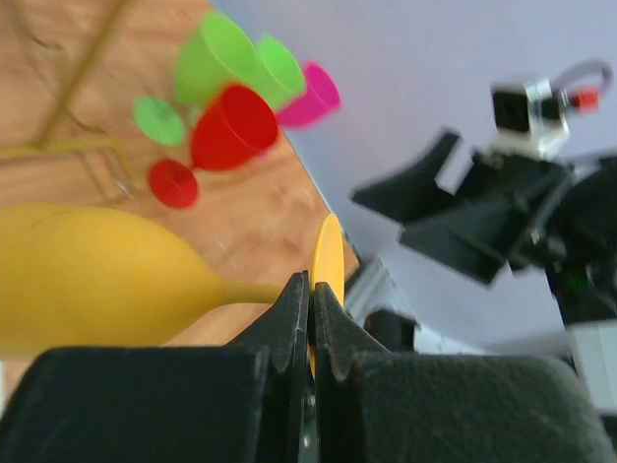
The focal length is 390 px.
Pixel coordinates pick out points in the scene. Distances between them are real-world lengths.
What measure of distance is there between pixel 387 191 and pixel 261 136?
0.587 ft

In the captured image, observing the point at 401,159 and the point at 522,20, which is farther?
the point at 401,159

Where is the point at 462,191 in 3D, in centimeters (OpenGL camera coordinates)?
(13.9, 3.6, -34.6)

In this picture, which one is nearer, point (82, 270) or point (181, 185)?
point (82, 270)

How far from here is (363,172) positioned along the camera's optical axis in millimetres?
800

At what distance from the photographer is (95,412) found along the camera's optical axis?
3.1cm

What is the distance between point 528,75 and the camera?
1.986 feet

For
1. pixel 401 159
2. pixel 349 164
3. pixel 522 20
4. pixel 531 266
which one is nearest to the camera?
pixel 531 266

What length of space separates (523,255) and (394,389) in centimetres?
35.4

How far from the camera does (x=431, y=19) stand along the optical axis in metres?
0.641

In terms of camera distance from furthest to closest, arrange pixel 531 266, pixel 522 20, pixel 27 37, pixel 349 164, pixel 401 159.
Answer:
pixel 349 164 > pixel 401 159 > pixel 522 20 > pixel 27 37 > pixel 531 266

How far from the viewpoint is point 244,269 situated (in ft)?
1.815

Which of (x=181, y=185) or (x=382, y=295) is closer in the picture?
(x=181, y=185)

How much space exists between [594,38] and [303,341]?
2.287 feet

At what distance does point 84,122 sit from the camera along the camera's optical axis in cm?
45.0

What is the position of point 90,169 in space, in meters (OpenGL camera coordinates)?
(-0.247, 0.069, -0.434)

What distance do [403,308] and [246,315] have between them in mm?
463

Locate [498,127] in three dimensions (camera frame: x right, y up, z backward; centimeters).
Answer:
(16.8, 9.2, -33.6)

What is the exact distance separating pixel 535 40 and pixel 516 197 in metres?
0.471

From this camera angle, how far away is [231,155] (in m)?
0.413

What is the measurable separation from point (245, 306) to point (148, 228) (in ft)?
1.189

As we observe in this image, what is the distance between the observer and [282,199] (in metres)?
0.682

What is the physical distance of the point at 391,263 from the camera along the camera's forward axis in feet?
2.829
